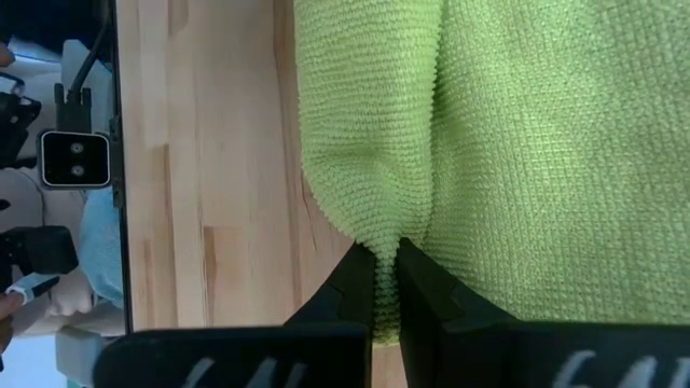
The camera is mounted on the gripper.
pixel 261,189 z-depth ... 0.17m
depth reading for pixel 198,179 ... 0.21m
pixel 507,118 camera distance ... 0.10m
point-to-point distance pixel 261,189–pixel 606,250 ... 0.13m
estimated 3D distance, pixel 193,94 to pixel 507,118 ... 0.18m
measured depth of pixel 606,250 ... 0.08m
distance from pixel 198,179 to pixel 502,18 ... 0.18m
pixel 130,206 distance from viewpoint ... 0.28m
